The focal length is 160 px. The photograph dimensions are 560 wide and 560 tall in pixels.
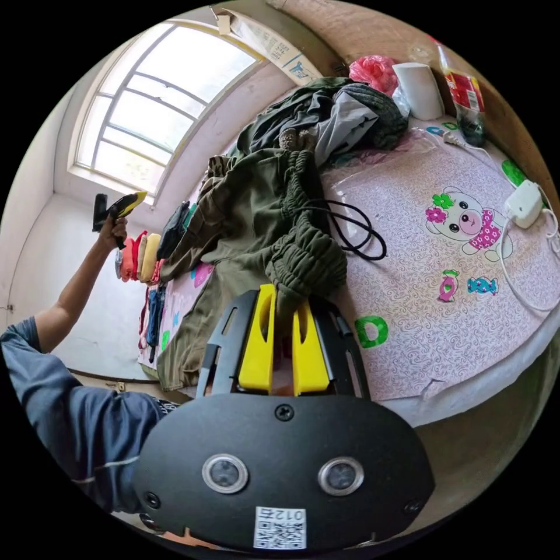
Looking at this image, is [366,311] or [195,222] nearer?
[366,311]

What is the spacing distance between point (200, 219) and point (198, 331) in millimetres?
463

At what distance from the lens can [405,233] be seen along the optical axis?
223mm

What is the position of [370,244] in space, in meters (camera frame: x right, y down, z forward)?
(0.159, -0.072, 0.259)

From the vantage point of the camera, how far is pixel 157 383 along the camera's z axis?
188.0 centimetres

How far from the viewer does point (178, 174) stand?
6.235 ft

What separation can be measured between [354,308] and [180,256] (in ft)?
3.393

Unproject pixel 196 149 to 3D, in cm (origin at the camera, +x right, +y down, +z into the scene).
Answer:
(-120.8, -195.4, 168.1)

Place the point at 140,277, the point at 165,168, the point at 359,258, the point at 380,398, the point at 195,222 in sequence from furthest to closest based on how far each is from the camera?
the point at 165,168 → the point at 140,277 → the point at 195,222 → the point at 359,258 → the point at 380,398

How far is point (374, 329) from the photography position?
21.8 centimetres

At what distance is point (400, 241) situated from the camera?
22.5 centimetres

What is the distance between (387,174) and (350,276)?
0.845ft

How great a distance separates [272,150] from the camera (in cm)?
32.1

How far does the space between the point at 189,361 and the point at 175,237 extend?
91.1 centimetres

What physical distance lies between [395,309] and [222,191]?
0.565 meters

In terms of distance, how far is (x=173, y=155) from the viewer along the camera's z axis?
1600 mm

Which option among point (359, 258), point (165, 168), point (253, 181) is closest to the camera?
point (359, 258)

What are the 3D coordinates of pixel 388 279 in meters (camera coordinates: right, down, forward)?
(0.168, -0.009, 0.223)

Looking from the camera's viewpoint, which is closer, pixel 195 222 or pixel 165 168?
pixel 195 222

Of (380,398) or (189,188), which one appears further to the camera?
(189,188)

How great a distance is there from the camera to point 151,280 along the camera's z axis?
1263 millimetres

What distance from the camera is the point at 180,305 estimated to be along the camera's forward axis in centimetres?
85.9

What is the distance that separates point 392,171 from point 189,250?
917mm
